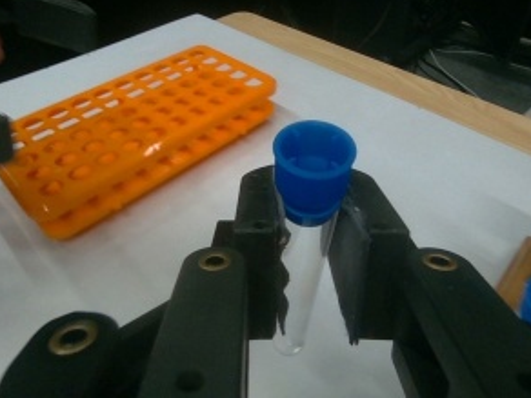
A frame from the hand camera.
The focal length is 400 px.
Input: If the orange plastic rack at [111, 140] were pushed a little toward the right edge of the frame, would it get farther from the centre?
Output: no
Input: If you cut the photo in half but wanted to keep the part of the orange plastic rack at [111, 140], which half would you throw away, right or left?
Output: right
